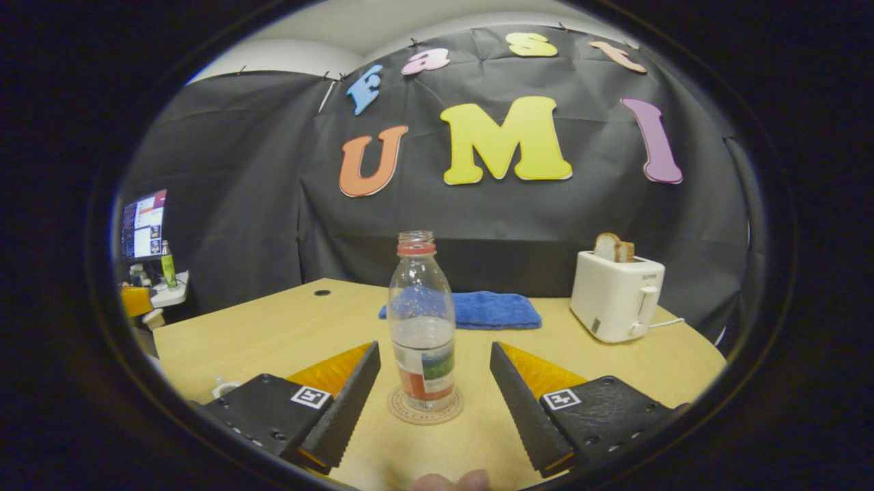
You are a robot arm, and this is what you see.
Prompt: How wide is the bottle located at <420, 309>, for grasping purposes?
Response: 5.4 centimeters

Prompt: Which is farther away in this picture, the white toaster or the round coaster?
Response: the white toaster

